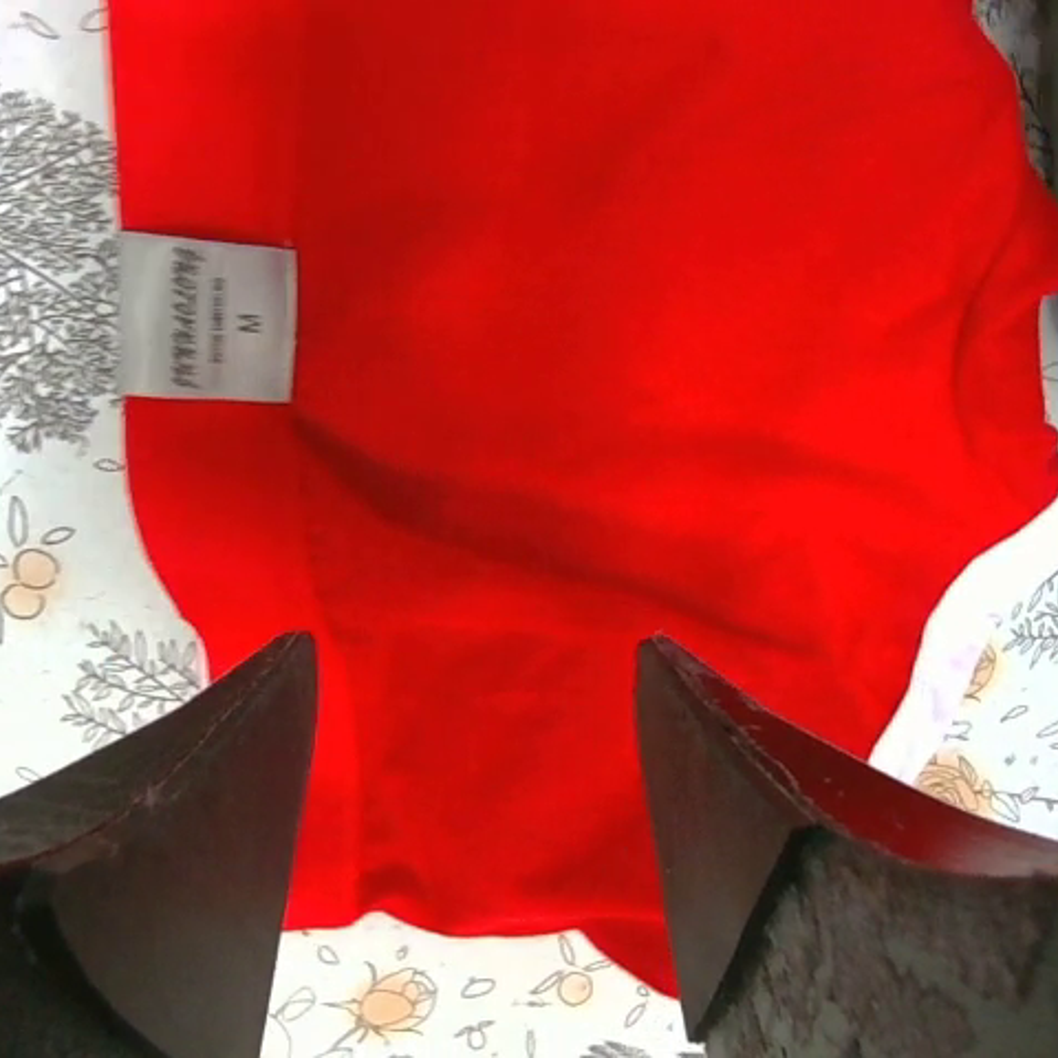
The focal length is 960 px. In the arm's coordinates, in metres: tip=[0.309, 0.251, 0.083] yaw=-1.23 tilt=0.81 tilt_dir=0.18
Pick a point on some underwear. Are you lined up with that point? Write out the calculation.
Underwear: at (673, 225)
Where the gripper would land, going straight down: (425, 590)
Error right in the picture ≈ 0.052 m
Error up in the picture ≈ 0.080 m
Picture right, in the arm's axes = (cos(yaw), sin(yaw)) = (cos(-1.23), sin(-1.23)) = (0.334, -0.942)
Picture up, in the arm's axes = (-sin(yaw), cos(yaw)) = (0.942, 0.334)
Move = error right × picture right + error up × picture up = 0.052 × (0.334, -0.942) + 0.080 × (0.942, 0.334) = (0.093, -0.022) m
Goal = tip + move = (0.309, 0.251) + (0.093, -0.022) = (0.402, 0.229) m
Distance to move = √(0.093² + (-0.022)²) = 0.096 m
Lined up (within 0.02 m)? 0.096 ≥ 0.02, so no
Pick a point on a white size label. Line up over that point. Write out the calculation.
White size label: at (206, 292)
Where the gripper would land, going straight down: (425, 590)
Error right in the picture ≈ -0.047 m
Error up in the picture ≈ 0.063 m
Picture right, in the arm's axes = (cos(yaw), sin(yaw)) = (cos(-1.23), sin(-1.23)) = (0.334, -0.942)
Picture up, in the arm's axes = (-sin(yaw), cos(yaw)) = (0.942, 0.334)
Move = error right × picture right + error up × picture up = -0.047 × (0.334, -0.942) + 0.063 × (0.942, 0.334) = (0.044, 0.065) m
Goal = tip + move = (0.309, 0.251) + (0.044, 0.065) = (0.353, 0.316) m
Distance to move = √(0.044² + 0.065²) = 0.078 m
Lined up to begin with (within 0.02 m)? 0.078 ≥ 0.02, so no
